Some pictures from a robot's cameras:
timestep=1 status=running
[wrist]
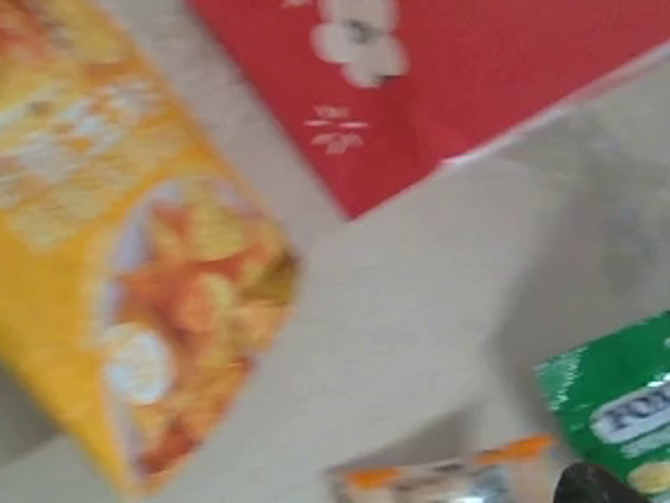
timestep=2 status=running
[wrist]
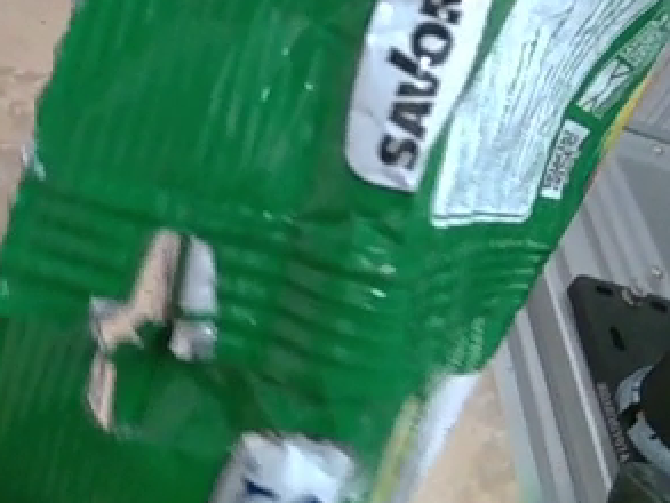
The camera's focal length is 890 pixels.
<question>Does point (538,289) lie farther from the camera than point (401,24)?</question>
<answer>Yes.</answer>
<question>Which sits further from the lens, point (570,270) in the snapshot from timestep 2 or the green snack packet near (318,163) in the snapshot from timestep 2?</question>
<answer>Point (570,270) in the snapshot from timestep 2.</answer>
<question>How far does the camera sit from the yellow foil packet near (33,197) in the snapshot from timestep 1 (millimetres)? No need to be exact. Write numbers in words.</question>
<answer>Two hundred seventeen millimetres.</answer>
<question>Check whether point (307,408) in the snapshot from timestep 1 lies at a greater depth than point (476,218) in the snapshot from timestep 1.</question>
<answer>No.</answer>
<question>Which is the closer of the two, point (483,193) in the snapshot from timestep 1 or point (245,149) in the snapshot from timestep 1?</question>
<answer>Point (245,149) in the snapshot from timestep 1.</answer>
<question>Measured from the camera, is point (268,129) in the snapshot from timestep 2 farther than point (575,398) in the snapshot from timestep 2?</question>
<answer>No.</answer>
